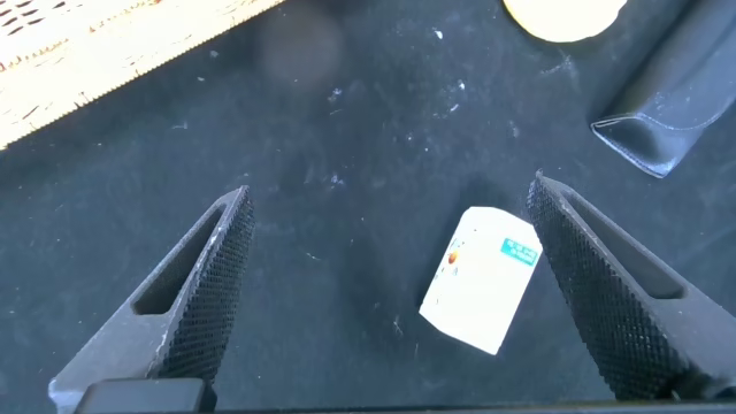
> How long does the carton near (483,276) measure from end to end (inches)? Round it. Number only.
3
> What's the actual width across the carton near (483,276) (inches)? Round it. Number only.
2
